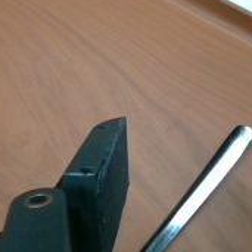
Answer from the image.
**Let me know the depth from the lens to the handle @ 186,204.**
Roughly 13.5 centimeters

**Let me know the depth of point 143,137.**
Roughly 15.5 centimeters

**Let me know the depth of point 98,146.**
Roughly 8.5 centimeters

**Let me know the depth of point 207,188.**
Roughly 13.7 centimeters

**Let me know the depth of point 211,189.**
Roughly 13.6 centimeters

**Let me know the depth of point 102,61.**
Roughly 18.2 centimeters

